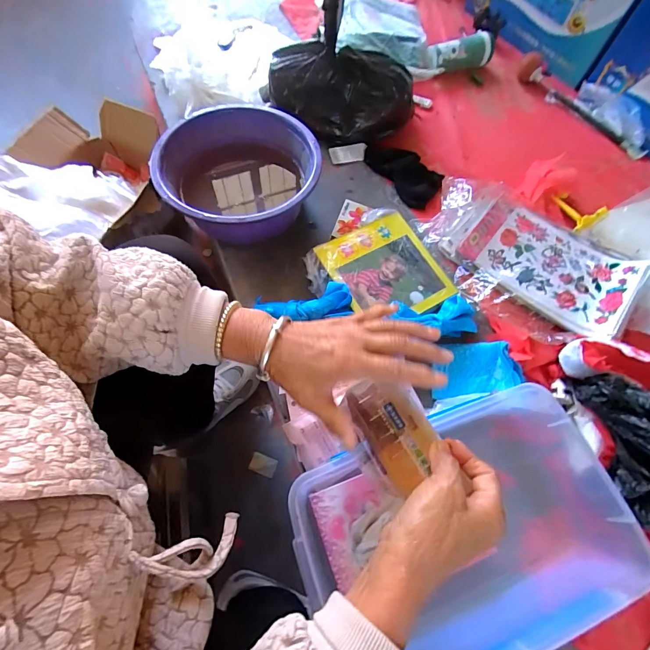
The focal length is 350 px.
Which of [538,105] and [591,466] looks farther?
[538,105]

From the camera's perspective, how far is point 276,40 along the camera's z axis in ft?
3.287

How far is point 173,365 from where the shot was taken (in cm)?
28.2

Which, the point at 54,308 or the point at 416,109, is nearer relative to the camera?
the point at 54,308

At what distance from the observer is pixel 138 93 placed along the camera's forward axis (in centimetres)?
102.2

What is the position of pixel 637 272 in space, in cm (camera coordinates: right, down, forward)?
(55.5, -9.4, 61.9)

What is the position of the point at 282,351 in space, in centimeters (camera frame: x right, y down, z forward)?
(-3.5, 2.2, 28.6)

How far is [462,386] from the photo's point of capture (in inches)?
22.38

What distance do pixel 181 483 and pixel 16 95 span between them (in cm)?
149.4

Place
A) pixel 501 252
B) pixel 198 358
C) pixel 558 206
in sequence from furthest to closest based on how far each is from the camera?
pixel 558 206, pixel 501 252, pixel 198 358

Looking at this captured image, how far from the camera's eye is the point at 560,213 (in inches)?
29.44

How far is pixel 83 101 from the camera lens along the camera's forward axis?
114.5 centimetres

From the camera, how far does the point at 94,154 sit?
747mm

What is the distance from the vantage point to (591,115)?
965 millimetres

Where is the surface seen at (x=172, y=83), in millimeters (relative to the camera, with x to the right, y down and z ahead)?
(-320, -505, 730)

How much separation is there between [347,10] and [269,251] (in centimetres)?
104.7

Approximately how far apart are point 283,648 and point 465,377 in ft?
1.521

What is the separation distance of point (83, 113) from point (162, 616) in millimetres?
1468

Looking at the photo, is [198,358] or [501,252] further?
[501,252]

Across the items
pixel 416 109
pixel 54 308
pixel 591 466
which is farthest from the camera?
pixel 416 109

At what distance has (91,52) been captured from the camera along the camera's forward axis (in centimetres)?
108.7

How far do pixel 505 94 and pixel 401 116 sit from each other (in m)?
0.468

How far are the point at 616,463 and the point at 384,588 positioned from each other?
0.429m
